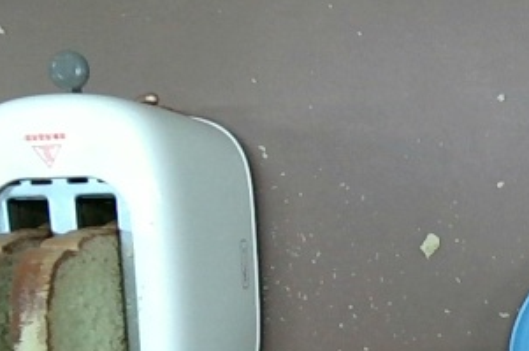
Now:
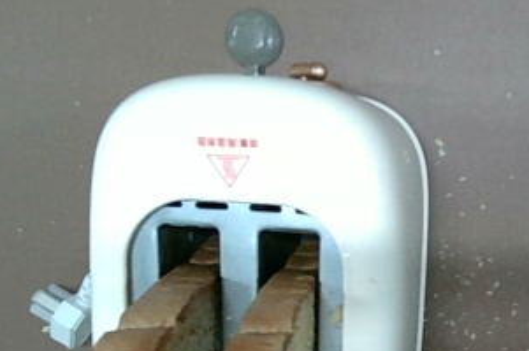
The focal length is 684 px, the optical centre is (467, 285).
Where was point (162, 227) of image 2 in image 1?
[10, 201]
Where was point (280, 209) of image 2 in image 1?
[87, 180]
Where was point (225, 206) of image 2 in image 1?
[50, 181]
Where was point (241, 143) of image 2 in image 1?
[54, 136]
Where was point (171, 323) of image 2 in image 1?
out of view
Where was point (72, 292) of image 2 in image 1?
out of view
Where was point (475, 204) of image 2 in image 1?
[294, 192]
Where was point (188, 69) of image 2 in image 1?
hidden
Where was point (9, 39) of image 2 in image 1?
out of view
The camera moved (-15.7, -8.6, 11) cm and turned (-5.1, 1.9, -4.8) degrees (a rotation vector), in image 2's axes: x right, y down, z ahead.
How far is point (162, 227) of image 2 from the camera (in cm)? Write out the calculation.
Same point in image 1: (10, 201)
Lens distortion: too large to triangulate
Depth: about 28.0 cm
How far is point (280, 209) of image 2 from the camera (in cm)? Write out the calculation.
Same point in image 1: (87, 180)
Lens distortion: small
Without the rotation = (87, 180) rotated by (5.1, -1.9, 4.8) degrees = (62, 80)
Disparity in x = 62 - 280 = -218 px
Pixels from centre = 62 - 467 = -405 px
Depth = (focal length * move right - pixels from centre * move ahead) / disparity = (684 * (-15.7) - (-405) * 11) / (-218) = (-10738.8 - (-4455)) / (-218) = -6283.8 / (-218) = 28.8 cm
